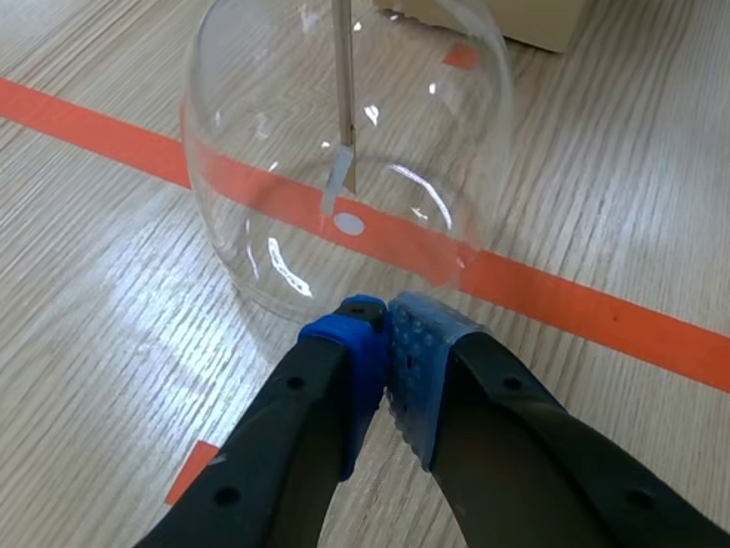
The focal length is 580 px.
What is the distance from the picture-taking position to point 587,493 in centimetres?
7.7

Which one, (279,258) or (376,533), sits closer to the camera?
(376,533)

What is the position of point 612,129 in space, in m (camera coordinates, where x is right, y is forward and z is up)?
(0.101, 0.244, 0.059)

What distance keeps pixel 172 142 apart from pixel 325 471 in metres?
0.175

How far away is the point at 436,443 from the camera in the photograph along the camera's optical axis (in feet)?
0.418

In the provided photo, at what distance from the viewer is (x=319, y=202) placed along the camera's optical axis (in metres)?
0.216

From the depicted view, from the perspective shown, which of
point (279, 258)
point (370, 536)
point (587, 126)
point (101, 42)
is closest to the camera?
point (370, 536)

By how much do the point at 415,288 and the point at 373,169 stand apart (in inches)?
2.27

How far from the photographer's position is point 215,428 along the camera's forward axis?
0.171 m

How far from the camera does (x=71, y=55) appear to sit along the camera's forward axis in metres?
0.269

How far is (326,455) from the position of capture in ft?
0.348

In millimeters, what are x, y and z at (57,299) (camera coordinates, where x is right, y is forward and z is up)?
(-106, 195, -9)

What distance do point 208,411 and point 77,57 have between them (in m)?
0.192

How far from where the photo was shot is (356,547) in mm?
153

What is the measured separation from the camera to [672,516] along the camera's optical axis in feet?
0.239

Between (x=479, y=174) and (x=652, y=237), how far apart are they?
2.62 inches

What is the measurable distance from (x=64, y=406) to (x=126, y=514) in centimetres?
4.1

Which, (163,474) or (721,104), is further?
(721,104)

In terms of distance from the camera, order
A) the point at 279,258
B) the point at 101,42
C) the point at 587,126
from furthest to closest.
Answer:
the point at 101,42 > the point at 587,126 > the point at 279,258

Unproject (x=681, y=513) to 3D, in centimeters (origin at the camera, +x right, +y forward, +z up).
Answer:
(4.0, 7.4, -3.0)

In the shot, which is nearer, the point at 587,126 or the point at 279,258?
the point at 279,258

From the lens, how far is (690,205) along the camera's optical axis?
0.727 feet
